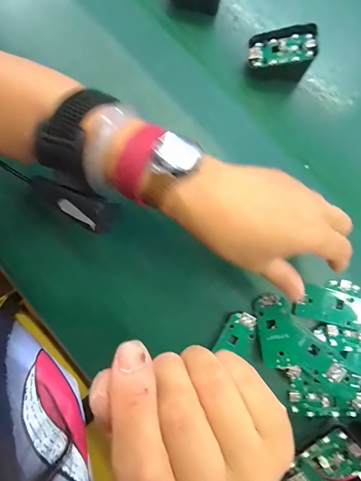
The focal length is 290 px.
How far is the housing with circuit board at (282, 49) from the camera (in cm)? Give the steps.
Edges: (248, 52), (318, 52)
Real size ≈ 7.5 cm
Size in the image = 318 − 248 = 70 px
Depth = focal length × real size ÷ size in the image = 290 × 7.5 ÷ 70 = 31.1 cm
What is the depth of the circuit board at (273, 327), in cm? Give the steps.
Edges: (269, 293), (283, 367)
Real size ≈ 6.7 cm
Size in the image = √((283 − 269)² + (367 − 293)²) = 75 px
Depth = focal length × real size ÷ size in the image = 290 × 6.7 ÷ 75 = 25.9 cm
